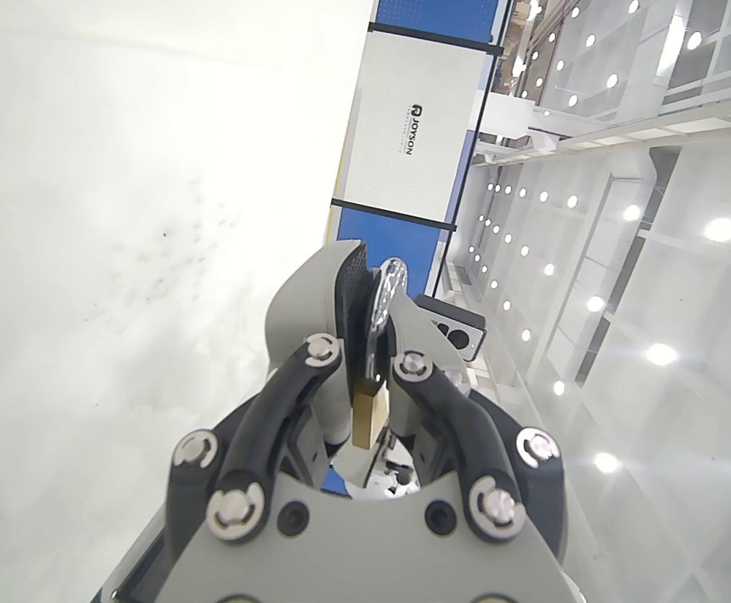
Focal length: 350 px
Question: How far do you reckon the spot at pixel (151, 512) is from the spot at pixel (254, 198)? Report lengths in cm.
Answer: ~28.1 centimeters

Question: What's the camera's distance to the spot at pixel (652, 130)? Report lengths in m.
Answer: ~6.472 meters

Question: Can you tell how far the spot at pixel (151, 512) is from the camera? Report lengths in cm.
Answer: ~30.1 centimeters

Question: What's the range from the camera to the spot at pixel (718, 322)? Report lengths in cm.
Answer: ~556.8 centimeters

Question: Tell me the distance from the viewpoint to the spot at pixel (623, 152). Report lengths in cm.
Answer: ~830.7 centimeters

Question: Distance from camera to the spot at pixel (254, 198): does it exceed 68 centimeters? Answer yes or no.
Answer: No

